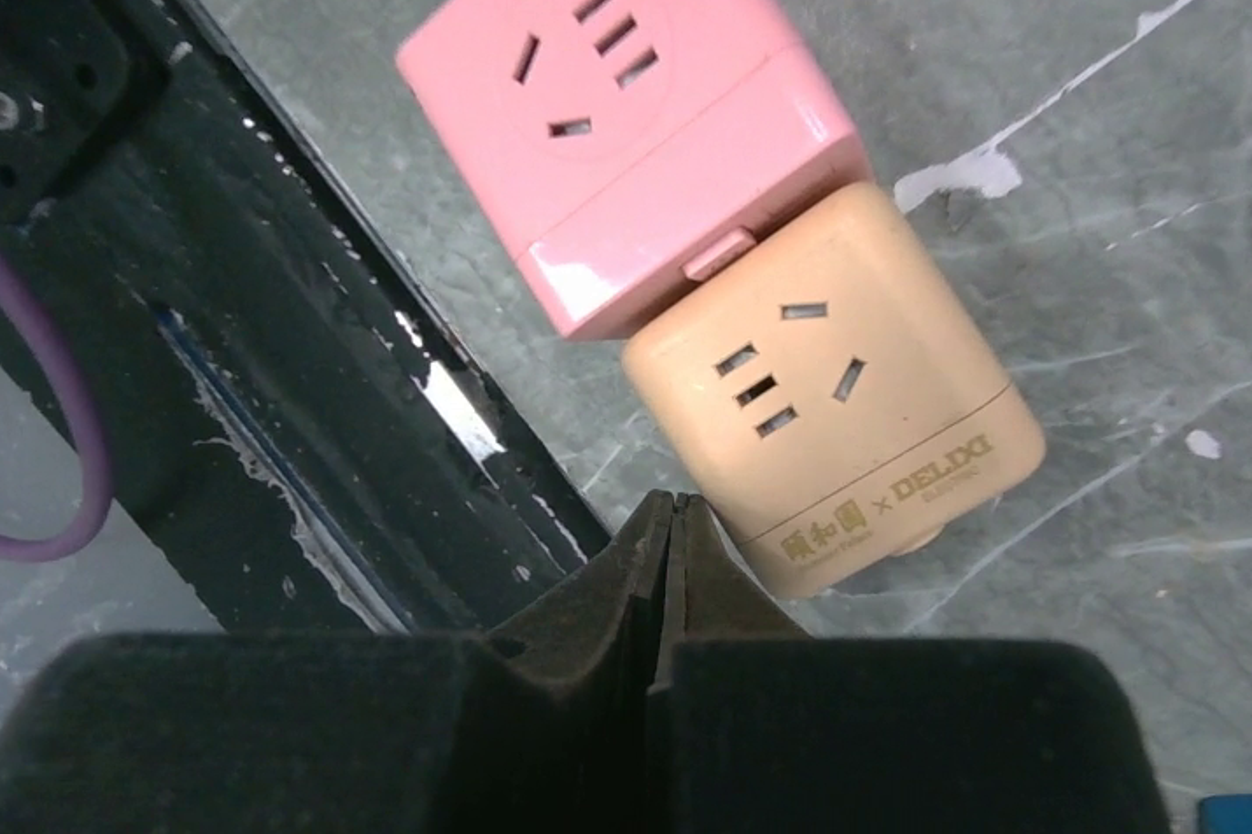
Input: To tow the beige cube socket at (822, 381) toward the nearer side edge of the picture, do you pull it right?
Output: Yes.
Input: If you read the image row by row starting at the bottom edge, which of the pink cube socket at (641, 118) or the beige cube socket at (822, 381) comes up first?
Output: The beige cube socket.
